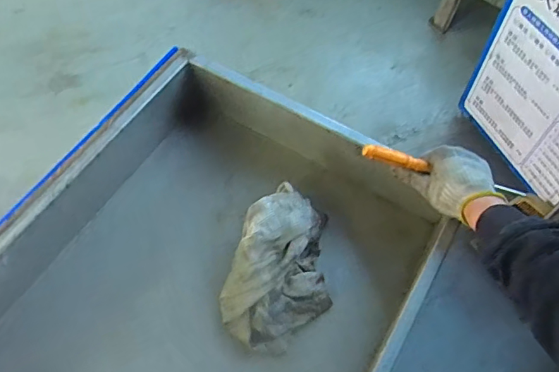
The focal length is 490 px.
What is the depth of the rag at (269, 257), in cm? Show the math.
Opposite edges: (300, 194), (250, 350)
Actual size ≈ 24.6 cm
Apparent size = √((300 − 250)² + (350 − 194)²) = 164 px
Distance = focal length × actual size / apparent size = 490 × 24.6 / 164 = 73.5 cm
